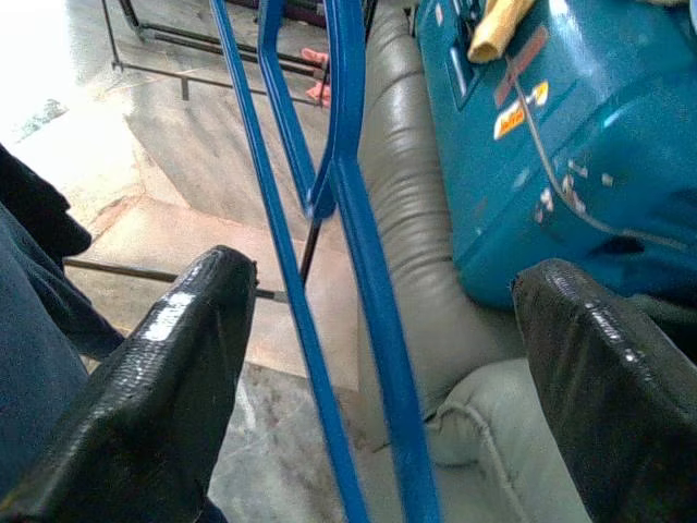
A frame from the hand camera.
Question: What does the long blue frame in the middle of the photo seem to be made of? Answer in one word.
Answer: Metal

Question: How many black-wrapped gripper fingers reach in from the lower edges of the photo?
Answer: There are two gripper fingers.

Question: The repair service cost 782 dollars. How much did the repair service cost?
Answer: 782 dollars

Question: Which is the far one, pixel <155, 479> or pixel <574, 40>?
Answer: pixel <574, 40>

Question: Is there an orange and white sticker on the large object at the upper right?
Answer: Yes, there is an orange and white sticker on it.

